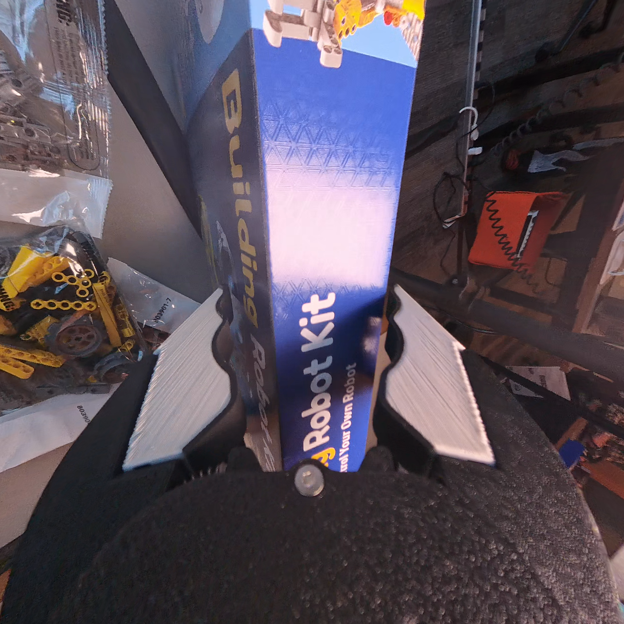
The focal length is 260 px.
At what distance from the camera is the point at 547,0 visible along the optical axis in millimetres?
1210

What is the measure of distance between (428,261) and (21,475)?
5.453 ft

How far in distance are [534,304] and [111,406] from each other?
2.109m

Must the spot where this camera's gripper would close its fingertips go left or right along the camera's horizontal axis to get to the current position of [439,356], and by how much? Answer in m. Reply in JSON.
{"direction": "right", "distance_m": 0.043}

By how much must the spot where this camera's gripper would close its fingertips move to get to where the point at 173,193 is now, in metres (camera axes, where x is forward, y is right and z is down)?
(0.101, -0.134, -0.101)

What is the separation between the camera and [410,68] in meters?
0.089

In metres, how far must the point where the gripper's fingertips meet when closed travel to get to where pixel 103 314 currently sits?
0.199

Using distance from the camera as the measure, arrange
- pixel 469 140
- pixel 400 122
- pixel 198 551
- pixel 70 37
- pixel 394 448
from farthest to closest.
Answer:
1. pixel 469 140
2. pixel 70 37
3. pixel 400 122
4. pixel 394 448
5. pixel 198 551

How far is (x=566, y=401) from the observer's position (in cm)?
141.2

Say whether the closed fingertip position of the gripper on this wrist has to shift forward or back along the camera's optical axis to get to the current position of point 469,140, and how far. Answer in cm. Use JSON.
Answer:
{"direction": "forward", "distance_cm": 110.2}

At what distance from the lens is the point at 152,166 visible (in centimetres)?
23.7

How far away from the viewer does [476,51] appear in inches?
43.09

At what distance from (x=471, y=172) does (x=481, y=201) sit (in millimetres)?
202

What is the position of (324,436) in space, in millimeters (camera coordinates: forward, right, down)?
(140, 7, 66)

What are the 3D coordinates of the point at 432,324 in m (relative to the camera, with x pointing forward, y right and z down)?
(0.102, 0.047, 0.005)

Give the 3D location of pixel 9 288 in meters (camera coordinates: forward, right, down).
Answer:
(0.193, -0.223, -0.017)

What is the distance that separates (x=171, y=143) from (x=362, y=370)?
0.857ft

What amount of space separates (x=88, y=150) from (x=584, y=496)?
4237mm

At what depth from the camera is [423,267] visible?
1530mm

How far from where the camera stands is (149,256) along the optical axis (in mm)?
262

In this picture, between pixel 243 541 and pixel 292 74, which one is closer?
pixel 243 541

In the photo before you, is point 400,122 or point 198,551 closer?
point 198,551

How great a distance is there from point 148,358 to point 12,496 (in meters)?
0.381

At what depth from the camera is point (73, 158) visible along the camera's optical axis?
0.200m

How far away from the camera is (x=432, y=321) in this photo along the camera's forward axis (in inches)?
4.08

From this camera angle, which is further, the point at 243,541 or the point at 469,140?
the point at 469,140

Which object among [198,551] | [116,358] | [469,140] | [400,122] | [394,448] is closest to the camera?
[198,551]
